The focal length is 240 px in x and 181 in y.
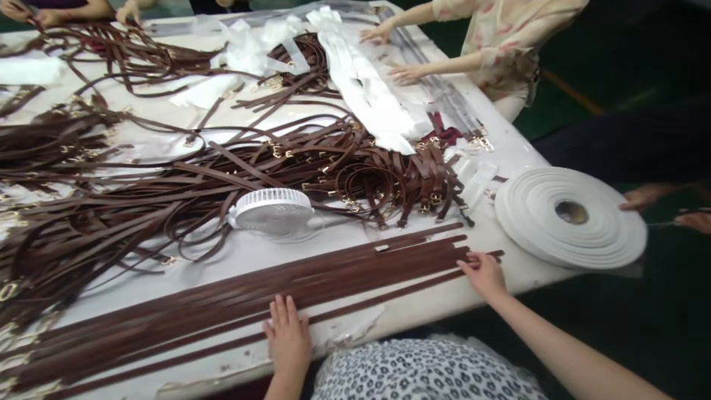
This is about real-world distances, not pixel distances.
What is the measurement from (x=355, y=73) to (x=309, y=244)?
911 millimetres

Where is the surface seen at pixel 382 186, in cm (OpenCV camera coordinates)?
(8.3, -5.6, 71.4)

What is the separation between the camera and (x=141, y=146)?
0.810m

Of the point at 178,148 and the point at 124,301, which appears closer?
the point at 124,301

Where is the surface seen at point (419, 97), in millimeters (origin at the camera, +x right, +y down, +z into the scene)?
(260, -552, 912)

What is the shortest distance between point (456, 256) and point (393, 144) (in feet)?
1.549

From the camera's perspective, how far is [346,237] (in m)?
0.661

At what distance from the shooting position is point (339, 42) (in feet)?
3.280

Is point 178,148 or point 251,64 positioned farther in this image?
point 251,64

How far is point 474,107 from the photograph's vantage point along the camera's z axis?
2.890 ft

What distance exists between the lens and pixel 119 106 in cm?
90.9

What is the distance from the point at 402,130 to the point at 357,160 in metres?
0.238

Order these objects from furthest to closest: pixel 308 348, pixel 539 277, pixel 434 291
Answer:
pixel 539 277
pixel 434 291
pixel 308 348

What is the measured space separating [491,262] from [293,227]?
0.488m

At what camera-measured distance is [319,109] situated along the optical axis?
868 mm

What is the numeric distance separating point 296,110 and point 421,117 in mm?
470

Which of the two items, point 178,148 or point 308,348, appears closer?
point 308,348

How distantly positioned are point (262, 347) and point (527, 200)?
0.820 m

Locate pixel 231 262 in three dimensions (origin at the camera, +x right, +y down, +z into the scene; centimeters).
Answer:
(-32.4, 21.6, 64.3)

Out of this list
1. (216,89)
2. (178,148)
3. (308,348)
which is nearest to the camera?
(308,348)

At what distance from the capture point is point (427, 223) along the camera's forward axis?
2.247 feet

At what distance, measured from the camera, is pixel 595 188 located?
71.7 centimetres

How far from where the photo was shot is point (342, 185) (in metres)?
0.648
